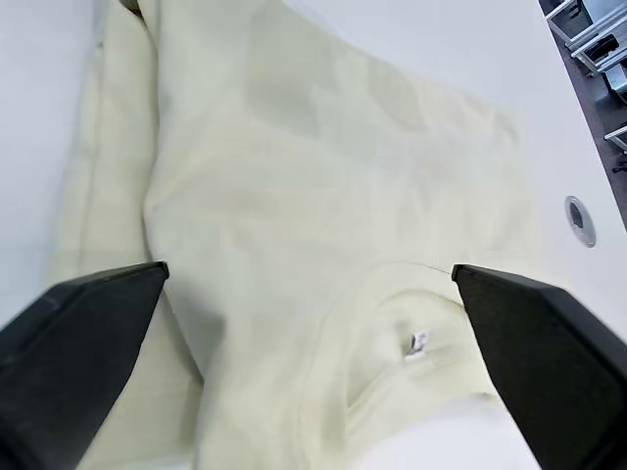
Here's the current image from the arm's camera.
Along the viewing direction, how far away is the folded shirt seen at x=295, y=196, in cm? approx. 14.9 cm
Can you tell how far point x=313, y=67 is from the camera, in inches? approx. 7.0 in
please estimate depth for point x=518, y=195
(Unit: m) approx. 0.263 m
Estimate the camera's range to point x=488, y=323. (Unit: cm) approx. 8.1 cm
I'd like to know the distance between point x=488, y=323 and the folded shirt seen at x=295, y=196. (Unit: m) approx. 0.100 m
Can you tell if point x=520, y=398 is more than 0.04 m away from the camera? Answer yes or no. yes
